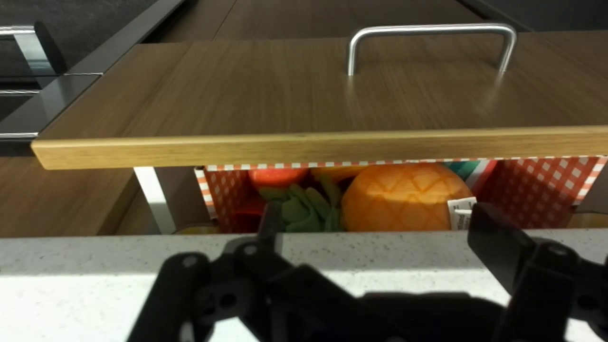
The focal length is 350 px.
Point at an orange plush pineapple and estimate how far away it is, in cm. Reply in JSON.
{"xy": [397, 194], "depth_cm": 24.0}
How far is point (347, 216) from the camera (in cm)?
25.9
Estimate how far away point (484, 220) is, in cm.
14.5
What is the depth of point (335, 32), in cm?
56.2
